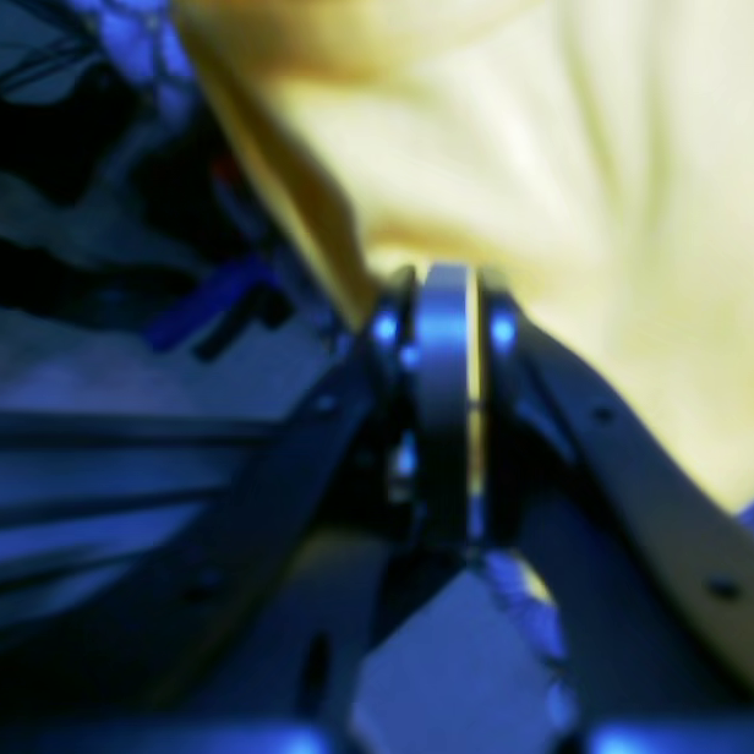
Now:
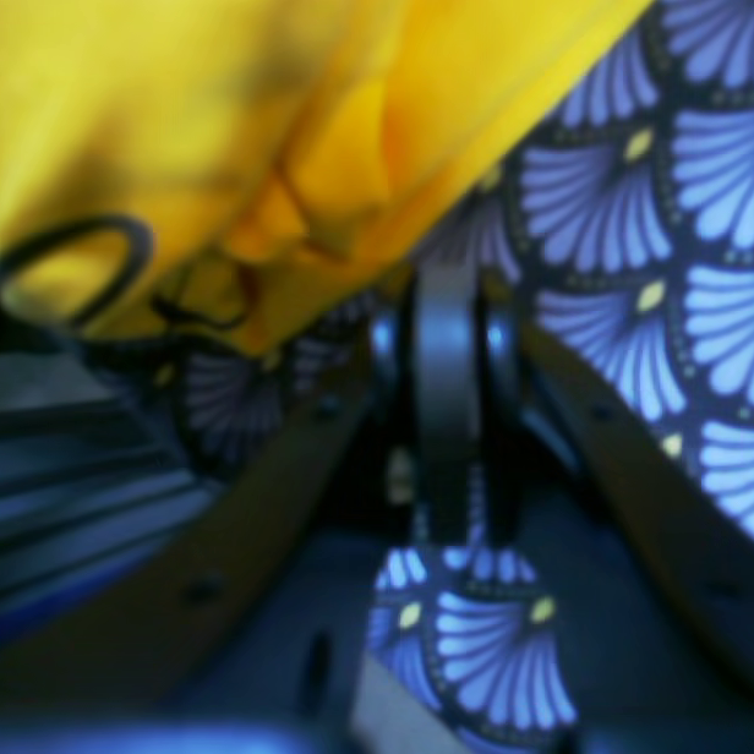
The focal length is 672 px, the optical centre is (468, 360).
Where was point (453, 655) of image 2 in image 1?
hidden
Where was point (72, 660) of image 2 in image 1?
on the gripper
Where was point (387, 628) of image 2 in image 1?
hidden
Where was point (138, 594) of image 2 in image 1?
on the gripper
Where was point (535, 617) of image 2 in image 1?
out of view
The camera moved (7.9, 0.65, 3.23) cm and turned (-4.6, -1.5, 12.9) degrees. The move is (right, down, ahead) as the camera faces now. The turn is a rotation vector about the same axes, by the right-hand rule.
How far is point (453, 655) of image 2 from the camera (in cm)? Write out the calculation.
Match in image 1: hidden, so can't triangulate
Depth ~ 13.2 cm
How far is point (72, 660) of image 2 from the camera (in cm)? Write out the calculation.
Match in image 1: it moves with the camera, so can't triangulate
Depth ~ 5.0 cm
